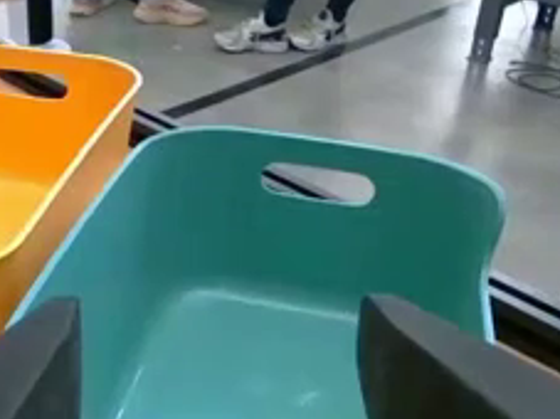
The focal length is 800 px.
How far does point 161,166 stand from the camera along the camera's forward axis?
0.351 meters

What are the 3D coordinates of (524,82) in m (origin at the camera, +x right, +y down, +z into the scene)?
(0.885, -0.472, 3.146)

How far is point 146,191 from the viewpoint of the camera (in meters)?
0.349

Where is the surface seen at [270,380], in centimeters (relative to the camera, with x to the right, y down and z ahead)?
(-0.5, 7.2, 34.3)

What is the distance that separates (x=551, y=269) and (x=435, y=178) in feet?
5.976

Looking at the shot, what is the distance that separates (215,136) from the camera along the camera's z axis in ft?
1.184

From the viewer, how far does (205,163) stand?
1.198ft

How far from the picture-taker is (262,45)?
3294 millimetres

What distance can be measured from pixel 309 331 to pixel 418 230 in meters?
0.070

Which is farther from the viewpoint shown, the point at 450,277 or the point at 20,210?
the point at 20,210

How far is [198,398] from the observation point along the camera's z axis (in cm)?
32.8

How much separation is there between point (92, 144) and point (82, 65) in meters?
0.106

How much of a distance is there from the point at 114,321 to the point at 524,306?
0.584 ft

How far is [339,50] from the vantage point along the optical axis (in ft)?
10.824

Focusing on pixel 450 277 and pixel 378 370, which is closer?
pixel 378 370

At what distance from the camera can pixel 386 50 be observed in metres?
3.337

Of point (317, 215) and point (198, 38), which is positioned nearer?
point (317, 215)

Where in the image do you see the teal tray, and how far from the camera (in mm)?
[280, 373], 349 mm
